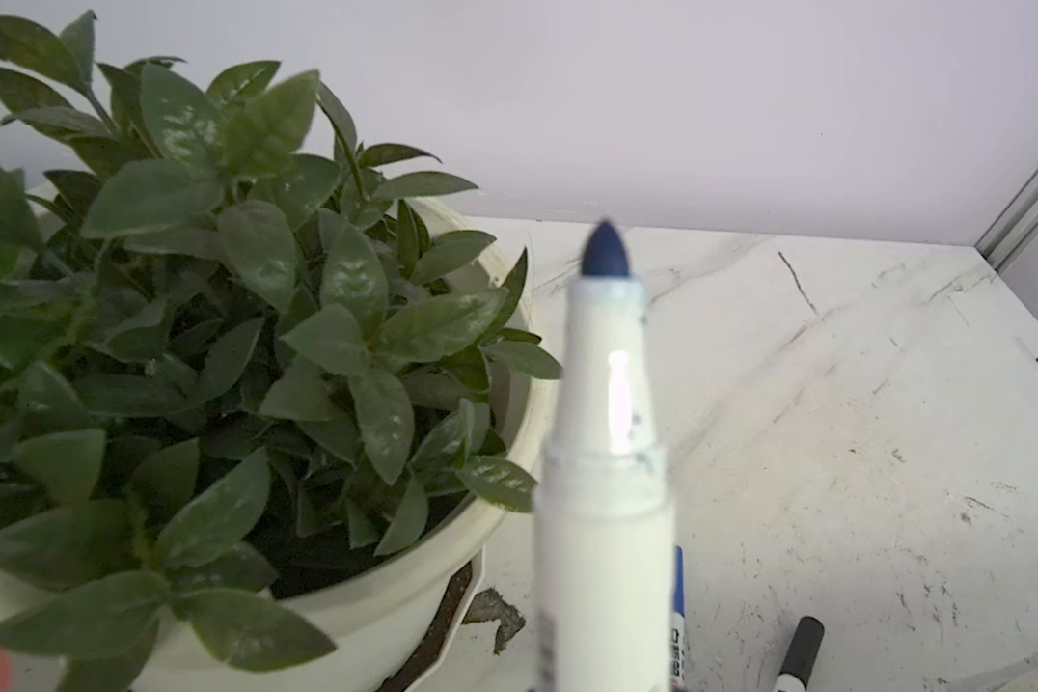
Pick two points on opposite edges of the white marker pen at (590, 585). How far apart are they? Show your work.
Actual size ≈ 1.2 cm
Edges: (535, 585), (672, 585)
Size in pixels = 672 − 535 = 137 px
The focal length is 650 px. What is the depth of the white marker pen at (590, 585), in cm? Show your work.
Distance from the camera = focal length × actual size / size in pixels = 650 × 1.2 / 137 = 5.7 cm
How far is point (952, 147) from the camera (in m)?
0.60
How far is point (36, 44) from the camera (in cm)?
14.3
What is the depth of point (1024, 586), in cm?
41.2
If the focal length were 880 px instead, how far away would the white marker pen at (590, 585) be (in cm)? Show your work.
Distance from the camera = focal length × actual size / size in pixels = 880 × 1.2 / 137 = 7.7 cm
